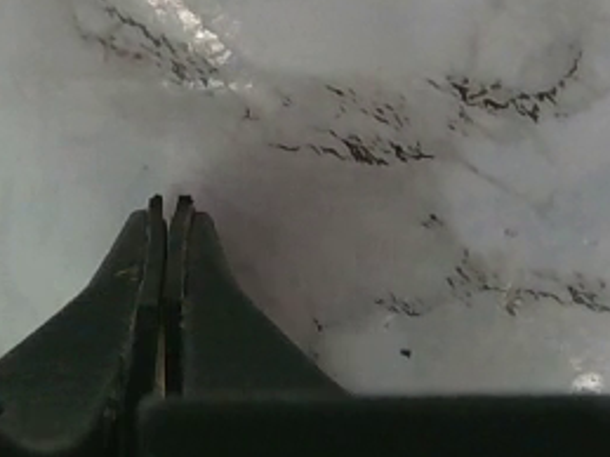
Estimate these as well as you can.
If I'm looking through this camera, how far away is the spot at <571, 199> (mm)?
144 mm
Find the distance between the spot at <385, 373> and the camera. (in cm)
16.0 cm
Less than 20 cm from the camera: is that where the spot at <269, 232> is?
yes
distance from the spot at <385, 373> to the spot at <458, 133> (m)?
0.043 m
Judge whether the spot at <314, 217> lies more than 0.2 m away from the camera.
no
